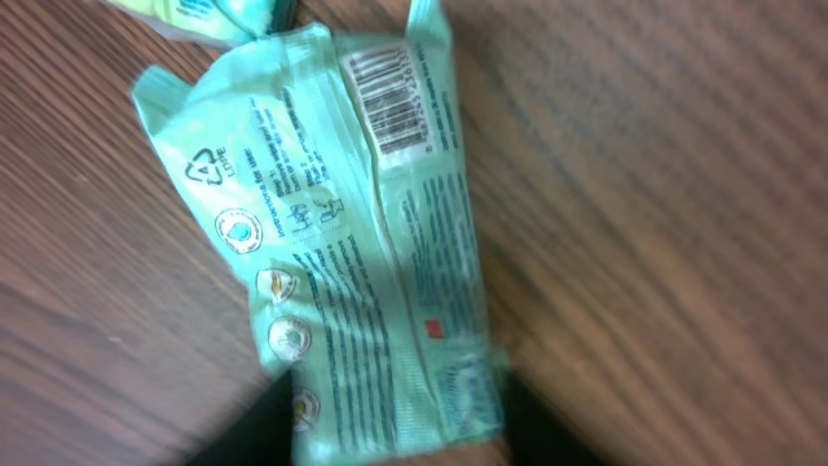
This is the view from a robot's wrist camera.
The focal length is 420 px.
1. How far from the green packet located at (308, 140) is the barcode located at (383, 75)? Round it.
0.02 m
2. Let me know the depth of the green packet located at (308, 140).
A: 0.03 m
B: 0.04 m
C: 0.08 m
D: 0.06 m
C
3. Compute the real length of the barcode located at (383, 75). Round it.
0.02 m
